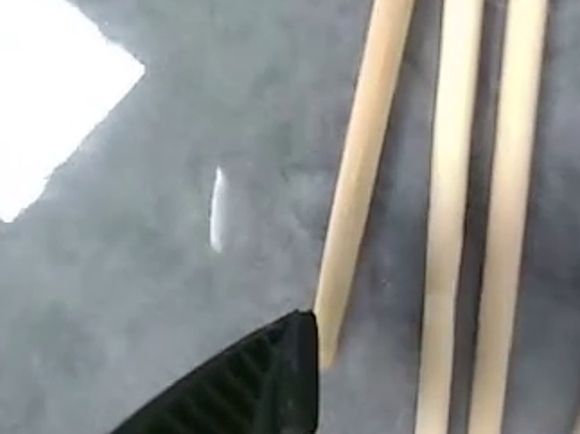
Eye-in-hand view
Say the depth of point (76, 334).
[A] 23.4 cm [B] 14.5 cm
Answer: [B] 14.5 cm
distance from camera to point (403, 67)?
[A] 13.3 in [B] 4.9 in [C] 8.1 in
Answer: [B] 4.9 in
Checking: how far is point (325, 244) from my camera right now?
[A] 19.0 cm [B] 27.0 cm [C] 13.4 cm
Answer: [C] 13.4 cm
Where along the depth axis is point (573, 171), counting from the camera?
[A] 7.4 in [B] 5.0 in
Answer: [B] 5.0 in
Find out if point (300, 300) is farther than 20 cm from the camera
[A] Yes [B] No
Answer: [B] No
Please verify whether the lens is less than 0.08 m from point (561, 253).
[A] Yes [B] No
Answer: [B] No
